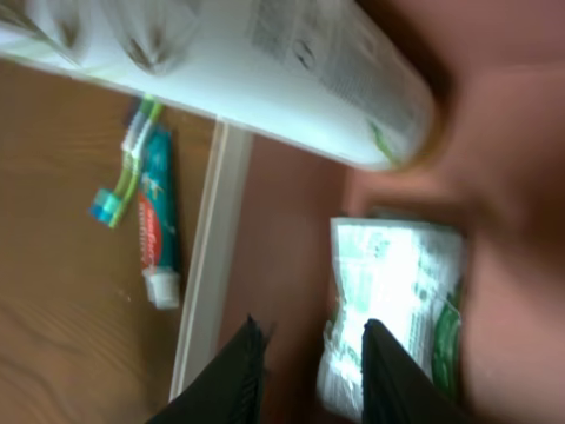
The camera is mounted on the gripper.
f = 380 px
What is the depth value of the spot at pixel <138, 390>?

0.314 metres

Less than 0.35 metres from the camera: is that where the spot at pixel <392, 136> is?

yep

How far does the spot at pixel <463, 360> lie from the point of view of this shot?

0.157 metres

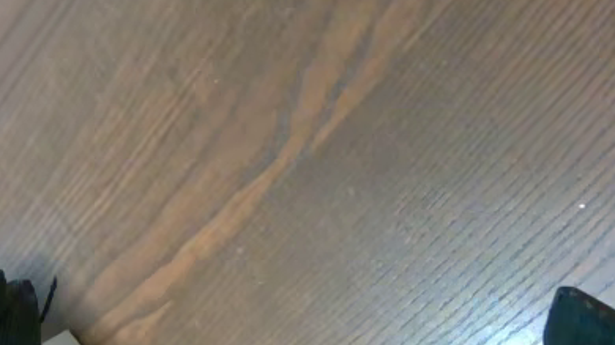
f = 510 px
What is the depth value of the spot at pixel <480, 263>?

0.269 metres

Less than 0.1 metres from the camera: is that where the spot at pixel <461, 271> is?

nope

How far does the spot at pixel <232, 342> lie from the point of view of this shot?

0.329 metres

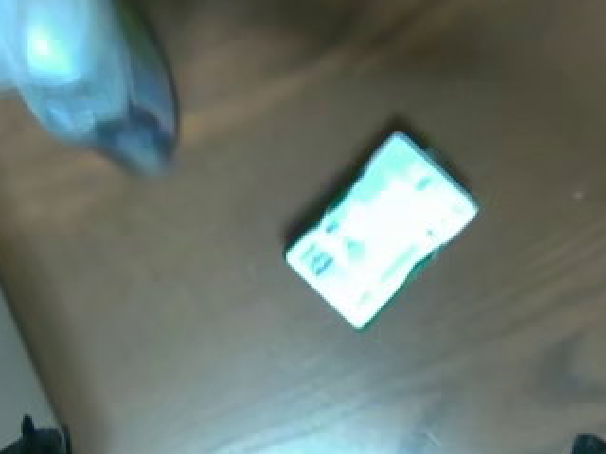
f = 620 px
What is the depth value of the spot at pixel <356, 74>?

0.334 metres

Less than 0.6 metres from the camera: is that where the spot at pixel <339, 131> is?

yep

How far does the spot at pixel <196, 392> lie from the point of view of this shot?

0.329 metres

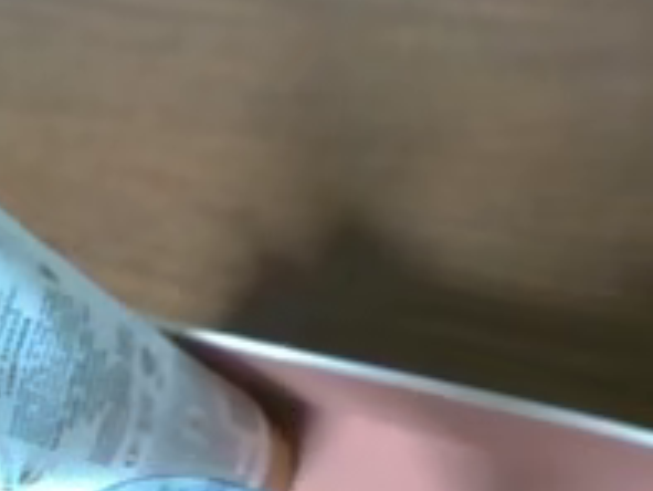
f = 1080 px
What is the depth value of the spot at pixel <419, 306>?

0.387 metres

Less than 0.19 metres from the camera: is that where the spot at pixel <48, 124> is?

nope

How far does the spot at pixel <591, 134> lie from the point of view of this shot?

0.390 metres

